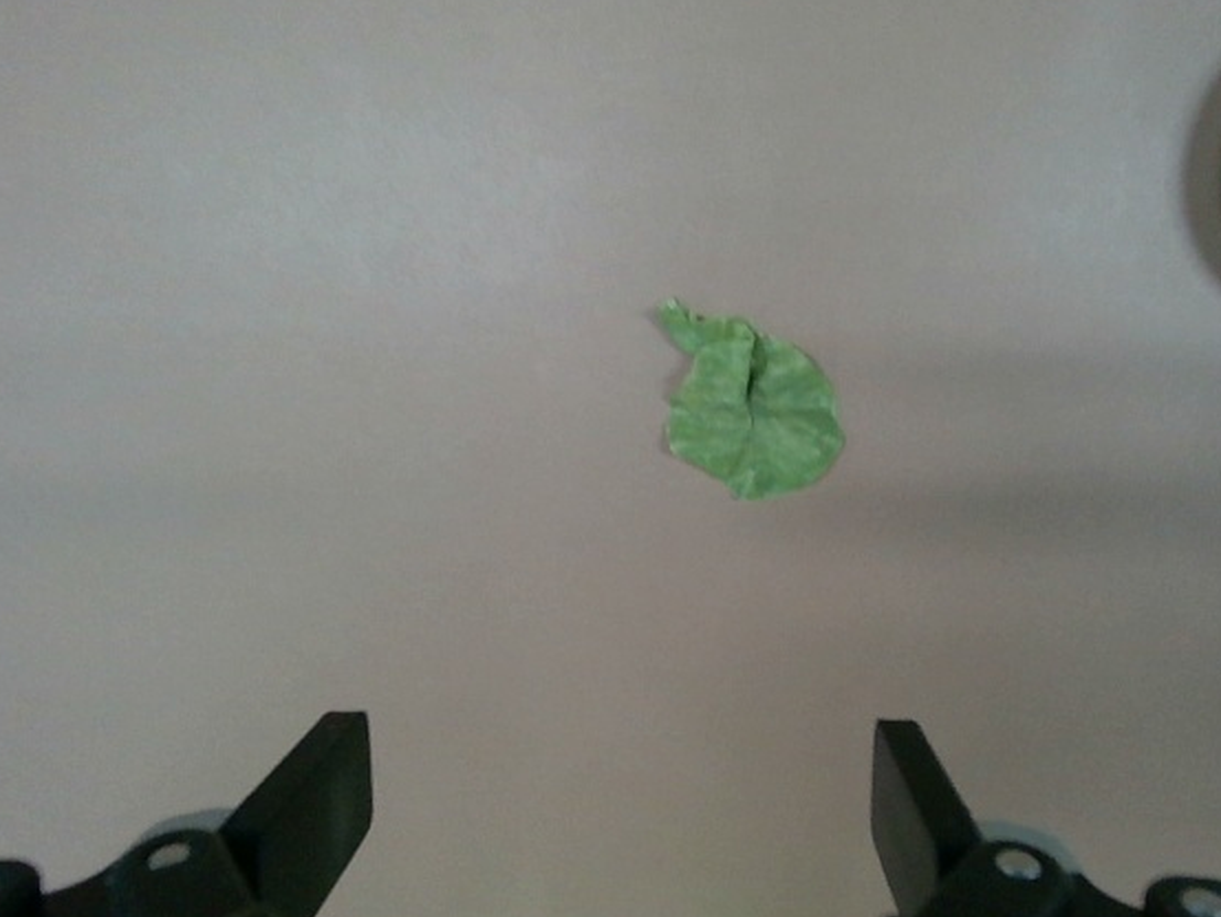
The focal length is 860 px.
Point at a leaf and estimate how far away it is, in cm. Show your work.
Pixel: (750, 419)
Edges: (748, 323), (758, 499)
Size in pixels = sqrt((758 - 748)**2 + (499 - 323)**2) = 176 px
True size ~ 11.7 cm
Depth = focal length * true size / size in pixels = 860 * 11.7 / 176 = 57.2 cm
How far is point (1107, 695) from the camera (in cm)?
59.6
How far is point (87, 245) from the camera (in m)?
0.556
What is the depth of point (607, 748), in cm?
61.5
